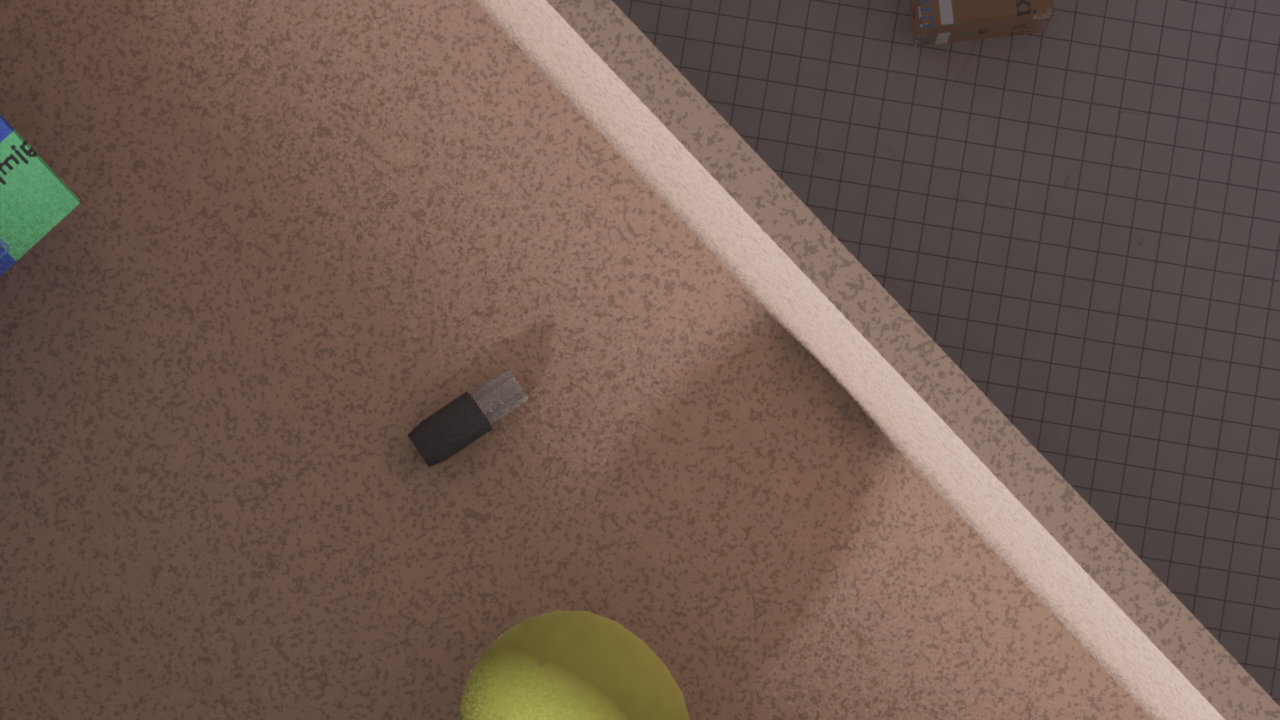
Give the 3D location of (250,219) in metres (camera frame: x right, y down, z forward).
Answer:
(-0.125, -0.045, 1.522)

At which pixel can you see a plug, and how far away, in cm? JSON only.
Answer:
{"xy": [466, 418], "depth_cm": 150.3}

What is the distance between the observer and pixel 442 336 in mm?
1518

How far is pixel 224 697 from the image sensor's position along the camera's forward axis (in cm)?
150.7

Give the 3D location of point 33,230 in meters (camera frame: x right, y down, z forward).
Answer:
(-0.188, -0.040, 1.465)

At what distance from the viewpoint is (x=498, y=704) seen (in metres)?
1.442

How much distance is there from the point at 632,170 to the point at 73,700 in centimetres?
24.6

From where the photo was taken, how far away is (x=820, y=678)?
59.31 inches

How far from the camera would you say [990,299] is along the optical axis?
1521mm

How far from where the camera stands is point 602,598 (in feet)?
4.952

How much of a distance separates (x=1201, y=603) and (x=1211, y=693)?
0.571ft

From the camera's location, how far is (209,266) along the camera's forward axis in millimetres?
1521

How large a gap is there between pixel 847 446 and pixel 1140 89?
0.150 m

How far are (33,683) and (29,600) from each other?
2.7cm

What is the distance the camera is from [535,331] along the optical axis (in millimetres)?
1518
